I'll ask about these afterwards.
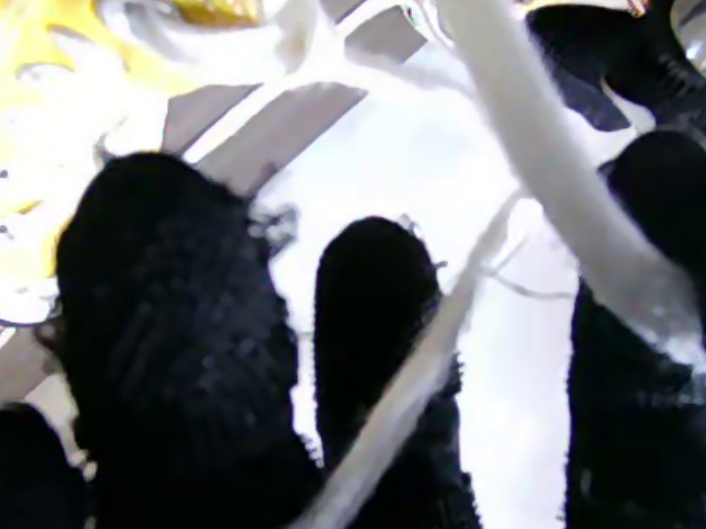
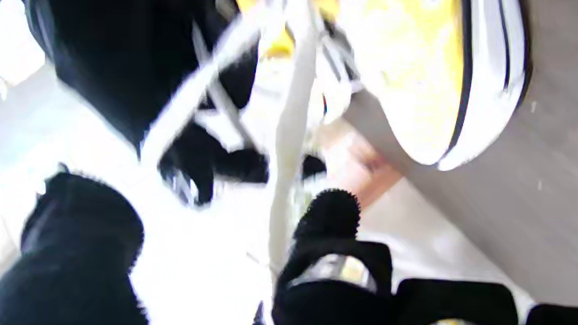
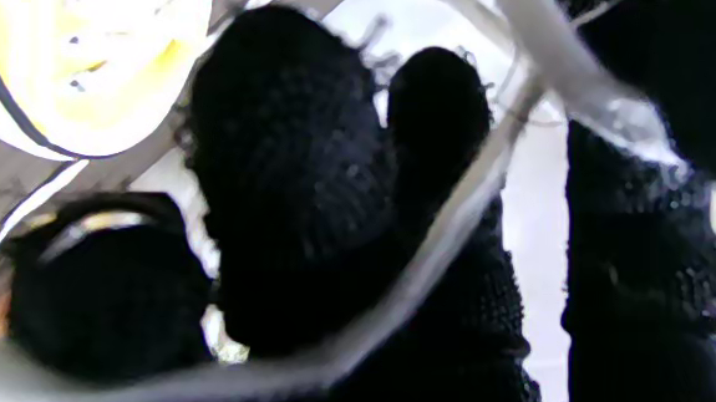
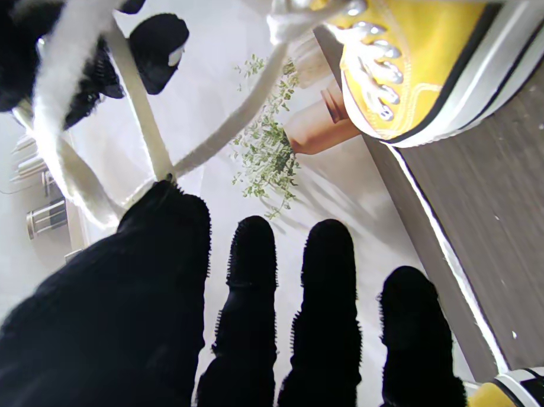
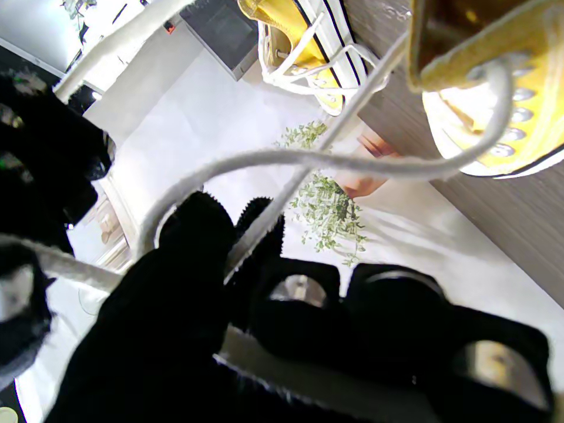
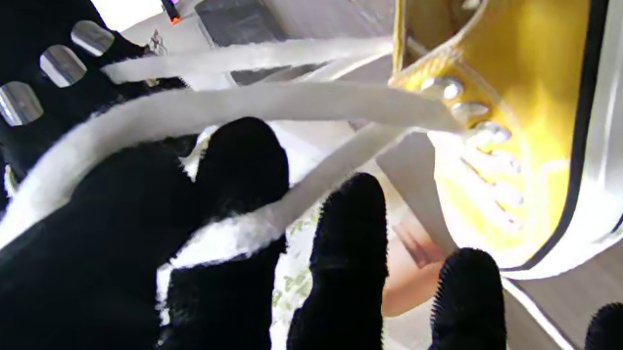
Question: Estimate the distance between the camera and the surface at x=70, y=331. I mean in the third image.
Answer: about 8.3 centimetres

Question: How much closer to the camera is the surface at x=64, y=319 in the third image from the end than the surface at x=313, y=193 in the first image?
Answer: 49.6 centimetres

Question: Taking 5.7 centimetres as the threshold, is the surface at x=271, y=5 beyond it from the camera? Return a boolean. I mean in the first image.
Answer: true

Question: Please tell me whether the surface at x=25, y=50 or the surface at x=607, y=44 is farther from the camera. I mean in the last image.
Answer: the surface at x=25, y=50

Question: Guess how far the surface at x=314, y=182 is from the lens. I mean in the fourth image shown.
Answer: about 50.5 centimetres

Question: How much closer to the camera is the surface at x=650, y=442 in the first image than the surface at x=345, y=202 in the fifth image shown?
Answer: 43.1 centimetres

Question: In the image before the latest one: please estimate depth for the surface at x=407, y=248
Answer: about 47.3 centimetres

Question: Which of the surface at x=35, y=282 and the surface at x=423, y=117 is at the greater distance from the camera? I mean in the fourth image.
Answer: the surface at x=35, y=282

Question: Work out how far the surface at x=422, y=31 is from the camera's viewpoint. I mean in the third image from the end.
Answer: about 10.1 centimetres

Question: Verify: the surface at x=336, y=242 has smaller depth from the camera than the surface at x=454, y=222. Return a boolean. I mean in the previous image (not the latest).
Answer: false

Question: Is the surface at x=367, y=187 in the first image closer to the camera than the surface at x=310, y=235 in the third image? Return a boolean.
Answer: false

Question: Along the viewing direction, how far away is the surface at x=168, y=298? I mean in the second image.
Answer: about 64.0 centimetres

